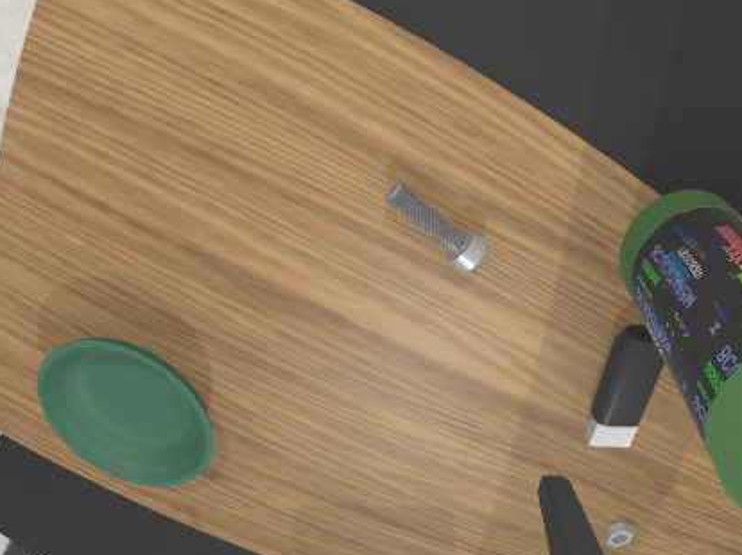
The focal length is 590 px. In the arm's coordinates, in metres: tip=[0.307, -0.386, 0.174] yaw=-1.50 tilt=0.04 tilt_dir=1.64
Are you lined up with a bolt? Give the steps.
Bolt: pixel (440, 228)
Where the gripper would land: (327, 222)
Gap right in the picture ≈ 0.037 m
Gap up in the picture ≈ 0.004 m
Picture right, in the arm's axes = (cos(yaw), sin(yaw)) = (cos(-1.50), sin(-1.50)) = (0.071, -0.997)
Picture up, in the arm's axes = (-sin(yaw), cos(yaw)) = (0.997, 0.071)
Move = gap right × picture right + gap up × picture up = 0.037 × (0.071, -0.997) + 0.004 × (0.997, 0.071) = (0.007, -0.037) m
New position = tip + move = (0.307, -0.386) + (0.007, -0.037) = (0.314, -0.423) m
Distance to move = √(0.007² + (-0.037)²) = 0.038 m
Lined up (within 0.02 m)? 0.038 ≥ 0.02, so no
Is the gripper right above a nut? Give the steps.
Nut: pixel (619, 534)
Where the gripper would land: (327, 222)
Gap right in the picture ≈ 0.143 m
Gap up in the picture ≈ -0.164 m
Picture right, in the arm's axes = (cos(yaw), sin(yaw)) = (cos(-1.50), sin(-1.50)) = (0.071, -0.997)
Picture up, in the arm's axes = (-sin(yaw), cos(yaw)) = (0.997, 0.071)
Move = gap right × picture right + gap up × picture up = 0.143 × (0.071, -0.997) + (-0.164) × (0.997, 0.071) = (-0.153, -0.154) m
New position = tip + move = (0.307, -0.386) + (-0.153, -0.154) = (0.154, -0.540) m
Distance to move = √((-0.153)² + (-0.154)²) = 0.217 m
Lined up (within 0.02 m)? 0.217 ≥ 0.02, so no
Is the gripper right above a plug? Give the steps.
Plug: pixel (624, 387)
Where the gripper would land: (327, 222)
Gap right in the picture ≈ 0.112 m
Gap up in the picture ≈ -0.055 m
Picture right, in the arm's axes = (cos(yaw), sin(yaw)) = (cos(-1.50), sin(-1.50)) = (0.071, -0.997)
Picture up, in the arm's axes = (-sin(yaw), cos(yaw)) = (0.997, 0.071)
Move = gap right × picture right + gap up × picture up = 0.112 × (0.071, -0.997) + (-0.055) × (0.997, 0.071) = (-0.047, -0.116) m
New position = tip + move = (0.307, -0.386) + (-0.047, -0.116) = (0.260, -0.502) m
Distance to move = √((-0.047)² + (-0.116)²) = 0.125 m
Lined up (within 0.02 m)? 0.125 ≥ 0.02, so no
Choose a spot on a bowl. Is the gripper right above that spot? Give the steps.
Bowl: pixel (126, 412)
Where the gripper would land: (327, 222)
Gap right in the picture ≈ -0.098 m
Gap up in the picture ≈ -0.093 m
Picture right, in the arm's axes = (cos(yaw), sin(yaw)) = (cos(-1.50), sin(-1.50)) = (0.071, -0.997)
Picture up, in the arm's axes = (-sin(yaw), cos(yaw)) = (0.997, 0.071)
Move = gap right × picture right + gap up × picture up = -0.098 × (0.071, -0.997) + (-0.093) × (0.997, 0.071) = (-0.100, 0.091) m
New position = tip + move = (0.307, -0.386) + (-0.100, 0.091) = (0.207, -0.295) m
Distance to move = √((-0.100)² + 0.091²) = 0.135 m
Lined up (within 0.02 m)? 0.135 ≥ 0.02, so no
